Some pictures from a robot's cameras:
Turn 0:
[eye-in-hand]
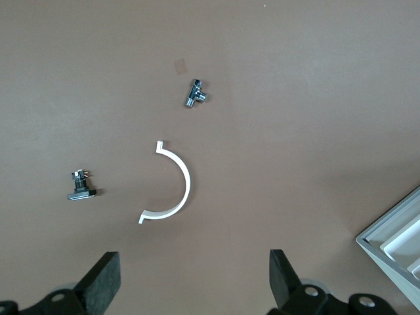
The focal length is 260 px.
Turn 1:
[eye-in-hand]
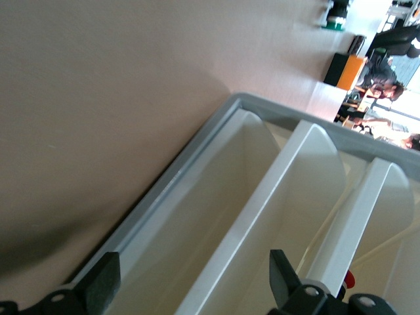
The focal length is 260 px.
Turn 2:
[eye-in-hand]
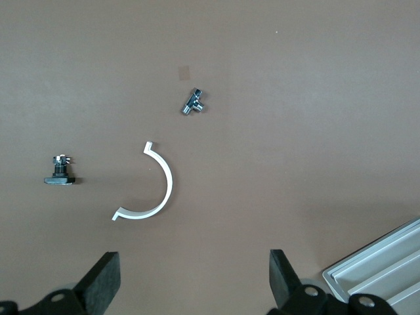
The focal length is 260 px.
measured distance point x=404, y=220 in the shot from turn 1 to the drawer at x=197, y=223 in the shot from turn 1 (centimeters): 20.4
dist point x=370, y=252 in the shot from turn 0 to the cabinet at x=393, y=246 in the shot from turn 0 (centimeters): 5.0
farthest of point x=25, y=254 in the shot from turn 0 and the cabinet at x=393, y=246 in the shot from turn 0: point x=25, y=254 in the shot from turn 0
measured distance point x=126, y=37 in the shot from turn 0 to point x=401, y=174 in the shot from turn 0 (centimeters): 68.1
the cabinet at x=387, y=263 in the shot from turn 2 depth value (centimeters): 55.2
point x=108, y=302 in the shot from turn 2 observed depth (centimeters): 13.3
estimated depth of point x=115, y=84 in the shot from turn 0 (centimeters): 54.9
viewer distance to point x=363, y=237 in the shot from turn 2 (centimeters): 59.6
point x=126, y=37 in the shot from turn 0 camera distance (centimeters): 53.5
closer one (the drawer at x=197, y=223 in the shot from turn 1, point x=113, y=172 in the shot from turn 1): point x=113, y=172 in the shot from turn 1
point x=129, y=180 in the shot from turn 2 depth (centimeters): 57.4
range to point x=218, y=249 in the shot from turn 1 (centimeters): 16.8
